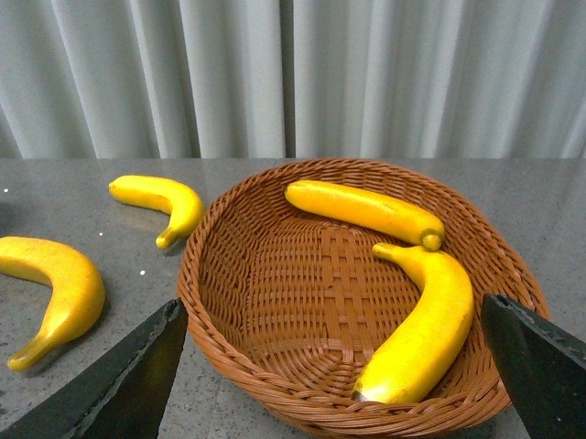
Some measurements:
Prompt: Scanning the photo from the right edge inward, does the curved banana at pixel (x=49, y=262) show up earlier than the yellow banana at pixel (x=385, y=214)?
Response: No.

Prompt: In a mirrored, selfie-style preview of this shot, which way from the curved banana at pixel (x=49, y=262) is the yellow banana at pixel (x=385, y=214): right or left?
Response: Left.

